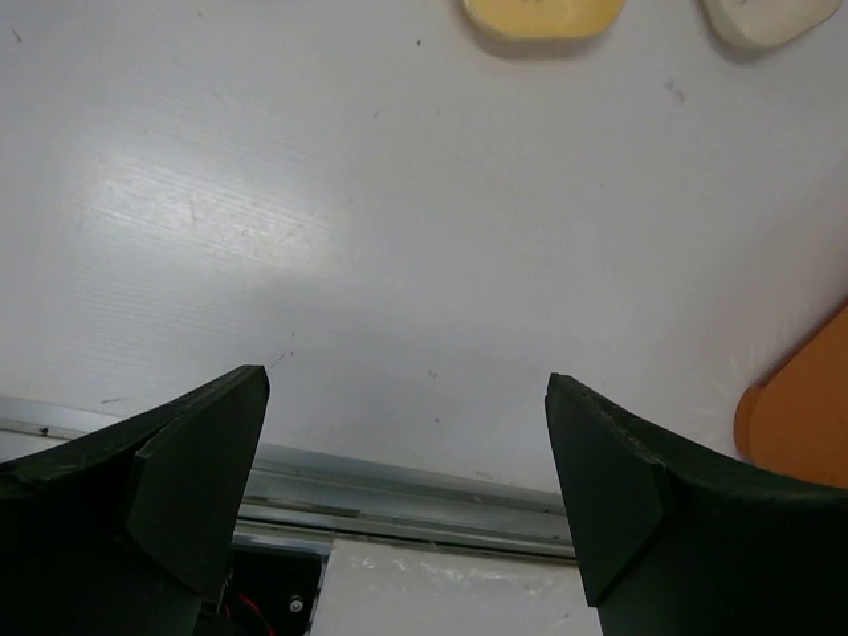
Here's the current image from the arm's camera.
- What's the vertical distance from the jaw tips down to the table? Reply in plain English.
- To bring its tips level with the table, the hand must descend 0.271 metres.
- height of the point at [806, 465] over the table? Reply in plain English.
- The point at [806, 465] is 0.086 metres above the table.
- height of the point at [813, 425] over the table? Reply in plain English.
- Measured up from the table, the point at [813, 425] is at 0.082 metres.
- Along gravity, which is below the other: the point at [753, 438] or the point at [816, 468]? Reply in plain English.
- The one that's lower is the point at [753, 438].
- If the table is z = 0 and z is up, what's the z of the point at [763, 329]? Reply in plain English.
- Relative to the table, the height of the point at [763, 329] is 0.000 metres.
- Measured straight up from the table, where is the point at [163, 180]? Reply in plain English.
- Measured up from the table, the point at [163, 180] is at 0.000 metres.
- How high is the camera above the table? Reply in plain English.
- The camera is 0.415 metres above the table.
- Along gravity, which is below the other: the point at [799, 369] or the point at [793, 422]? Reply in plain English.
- Of the point at [799, 369] and the point at [793, 422], the point at [799, 369] is lower.
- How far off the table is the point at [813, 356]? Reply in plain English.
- Measured up from the table, the point at [813, 356] is at 0.036 metres.
